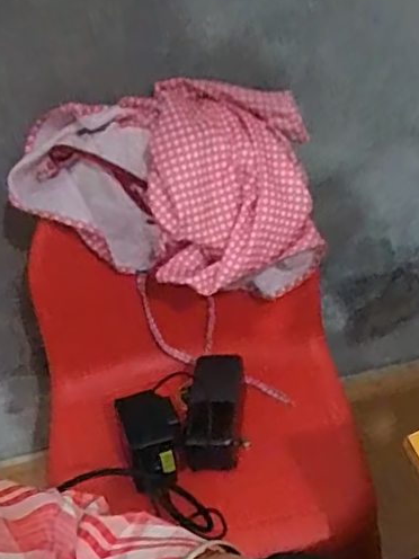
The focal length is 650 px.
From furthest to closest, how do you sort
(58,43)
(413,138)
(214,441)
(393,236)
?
1. (393,236)
2. (413,138)
3. (58,43)
4. (214,441)

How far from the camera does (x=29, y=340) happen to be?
35.24 inches

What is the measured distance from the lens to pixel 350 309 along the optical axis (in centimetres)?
101.8

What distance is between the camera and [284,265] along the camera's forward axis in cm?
71.4

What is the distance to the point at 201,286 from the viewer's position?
663 mm

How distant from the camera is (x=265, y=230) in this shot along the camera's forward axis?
2.165 feet

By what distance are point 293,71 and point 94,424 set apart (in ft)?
1.580

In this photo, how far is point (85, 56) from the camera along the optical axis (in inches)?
30.04

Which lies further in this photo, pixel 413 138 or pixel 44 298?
pixel 413 138

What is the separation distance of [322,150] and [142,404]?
0.400 m

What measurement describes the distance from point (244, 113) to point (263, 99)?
0.076ft

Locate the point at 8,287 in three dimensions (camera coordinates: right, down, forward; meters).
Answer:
(-0.256, 0.013, 0.830)

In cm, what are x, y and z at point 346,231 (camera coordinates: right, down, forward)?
(18.8, -6.3, 90.2)

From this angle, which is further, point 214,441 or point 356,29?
point 356,29

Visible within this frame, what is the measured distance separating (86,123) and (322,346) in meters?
0.352

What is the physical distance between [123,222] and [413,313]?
570mm

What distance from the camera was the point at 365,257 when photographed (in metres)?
0.947

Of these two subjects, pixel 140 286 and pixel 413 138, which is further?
pixel 413 138

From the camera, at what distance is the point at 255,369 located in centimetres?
76.0

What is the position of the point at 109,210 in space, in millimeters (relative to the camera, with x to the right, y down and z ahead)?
(-103, -70, 685)

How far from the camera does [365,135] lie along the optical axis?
2.715 ft

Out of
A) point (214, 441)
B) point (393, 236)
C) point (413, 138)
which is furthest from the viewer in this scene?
point (393, 236)

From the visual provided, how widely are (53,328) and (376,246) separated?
0.470 metres
